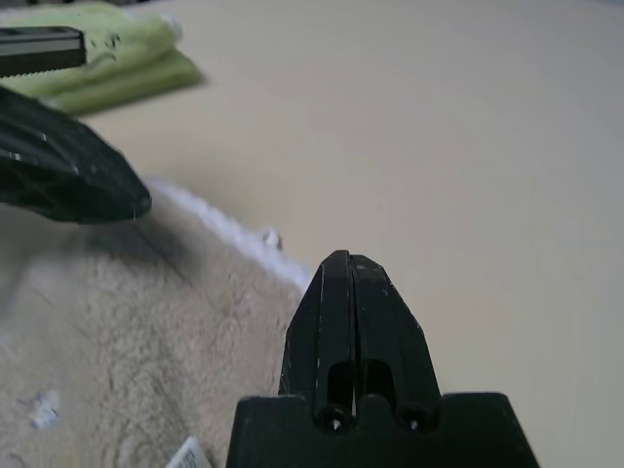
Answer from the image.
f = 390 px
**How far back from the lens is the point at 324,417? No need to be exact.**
Around 7 centimeters.

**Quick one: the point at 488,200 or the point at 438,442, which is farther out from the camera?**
The point at 488,200.

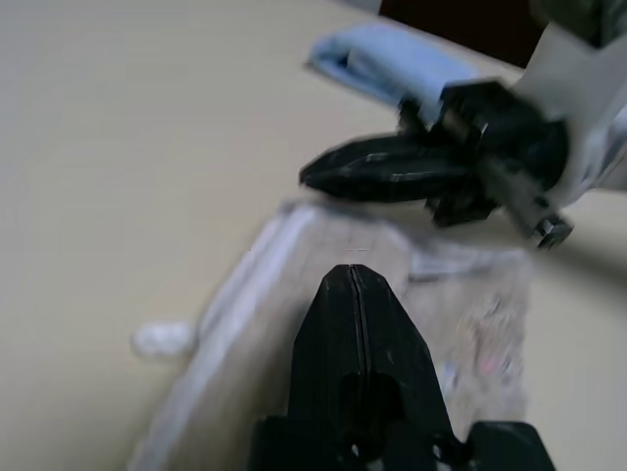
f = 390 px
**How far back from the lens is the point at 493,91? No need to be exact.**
Around 19 centimeters.

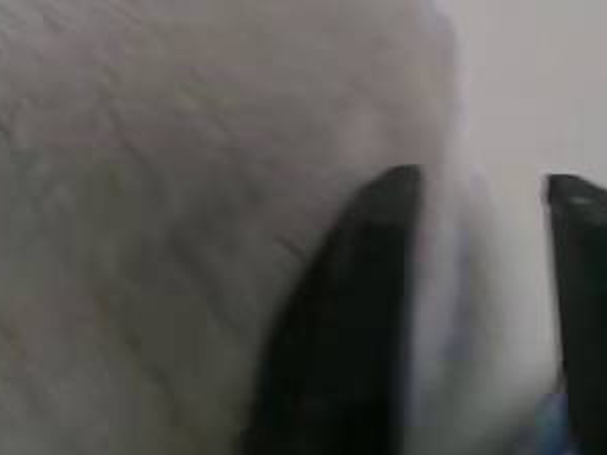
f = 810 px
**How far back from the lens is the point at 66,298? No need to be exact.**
Around 13 centimeters.

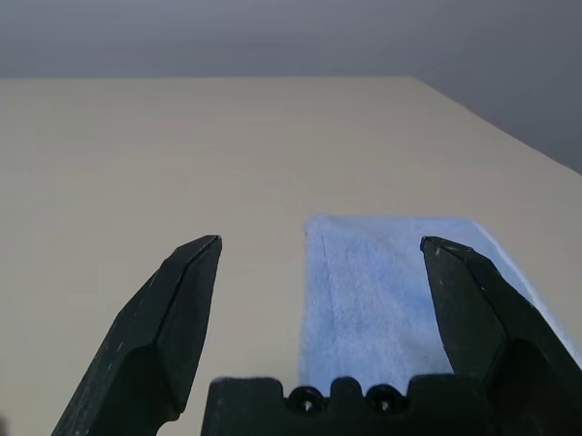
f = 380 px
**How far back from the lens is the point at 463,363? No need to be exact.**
Around 10 centimeters.

